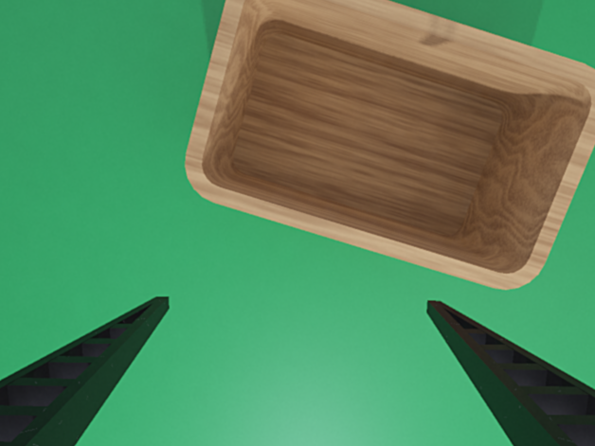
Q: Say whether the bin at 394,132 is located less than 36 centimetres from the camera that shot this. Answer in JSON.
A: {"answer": true}
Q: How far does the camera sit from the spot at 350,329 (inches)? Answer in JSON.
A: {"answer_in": 10.8}
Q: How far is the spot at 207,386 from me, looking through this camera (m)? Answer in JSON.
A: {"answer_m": 0.282}
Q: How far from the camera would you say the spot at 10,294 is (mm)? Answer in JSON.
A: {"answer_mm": 273}
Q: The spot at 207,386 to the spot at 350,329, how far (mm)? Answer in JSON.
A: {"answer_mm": 96}
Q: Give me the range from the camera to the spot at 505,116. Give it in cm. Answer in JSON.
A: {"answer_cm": 24.3}
